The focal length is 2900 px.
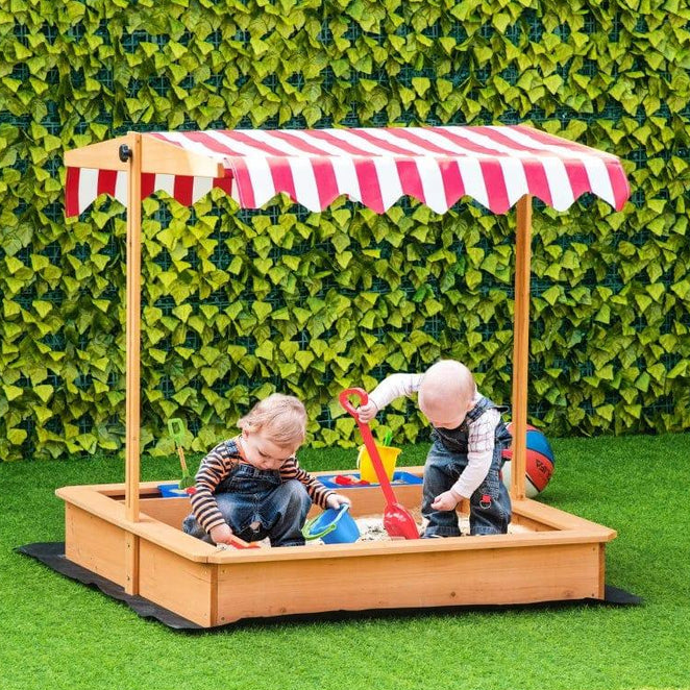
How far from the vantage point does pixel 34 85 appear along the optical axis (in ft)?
41.4

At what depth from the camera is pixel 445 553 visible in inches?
338

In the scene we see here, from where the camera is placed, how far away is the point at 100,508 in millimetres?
9294

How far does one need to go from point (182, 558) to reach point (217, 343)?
5.10 metres

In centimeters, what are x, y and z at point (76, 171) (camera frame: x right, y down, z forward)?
(-93, -60, 1002)

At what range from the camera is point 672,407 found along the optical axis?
1484cm

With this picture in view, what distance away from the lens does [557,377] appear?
565 inches

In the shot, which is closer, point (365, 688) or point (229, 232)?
point (365, 688)

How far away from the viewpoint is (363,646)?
26.0ft

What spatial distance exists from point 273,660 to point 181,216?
222 inches

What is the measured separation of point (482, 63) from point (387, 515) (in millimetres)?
4719

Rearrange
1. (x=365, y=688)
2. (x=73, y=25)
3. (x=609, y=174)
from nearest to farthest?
(x=365, y=688) → (x=609, y=174) → (x=73, y=25)

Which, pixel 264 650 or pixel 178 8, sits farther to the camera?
pixel 178 8

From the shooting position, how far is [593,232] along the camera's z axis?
46.9 ft

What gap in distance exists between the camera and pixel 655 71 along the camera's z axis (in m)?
14.3

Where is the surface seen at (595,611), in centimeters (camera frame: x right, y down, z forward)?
(75, 80, 873)

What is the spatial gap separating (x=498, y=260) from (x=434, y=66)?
1014mm

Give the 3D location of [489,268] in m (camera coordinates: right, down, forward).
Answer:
(0.70, -0.37, 13.98)

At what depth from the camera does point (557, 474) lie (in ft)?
42.2

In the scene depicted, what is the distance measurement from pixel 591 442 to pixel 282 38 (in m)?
2.61

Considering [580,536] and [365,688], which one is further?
[580,536]

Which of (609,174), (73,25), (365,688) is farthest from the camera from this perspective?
(73,25)

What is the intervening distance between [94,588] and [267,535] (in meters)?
0.59
